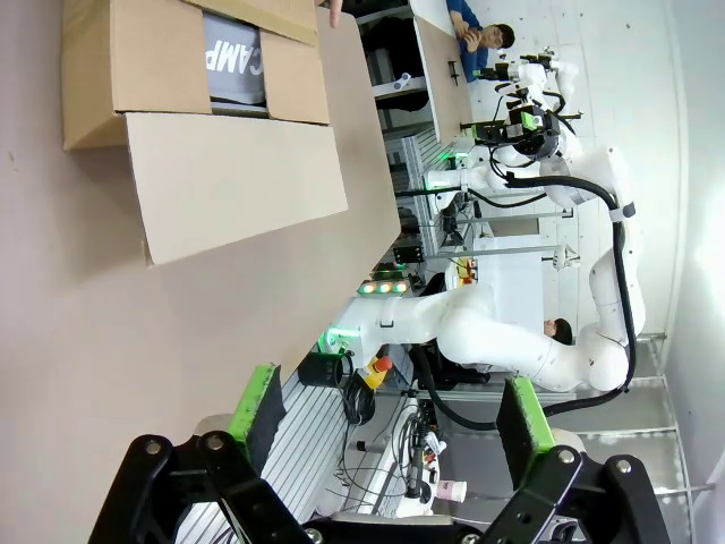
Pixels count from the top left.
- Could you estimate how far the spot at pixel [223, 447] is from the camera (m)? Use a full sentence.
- The spot at pixel [223, 447] appears at a camera distance of 0.095 metres.
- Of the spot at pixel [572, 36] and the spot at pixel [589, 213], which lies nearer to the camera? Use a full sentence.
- Looking at the spot at pixel [572, 36] and the spot at pixel [589, 213], the camera sits closer to the spot at pixel [572, 36].
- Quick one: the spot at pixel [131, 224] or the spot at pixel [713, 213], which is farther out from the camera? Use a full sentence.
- Of the spot at pixel [713, 213] and the spot at pixel [131, 224], the one with the larger depth is the spot at pixel [713, 213].
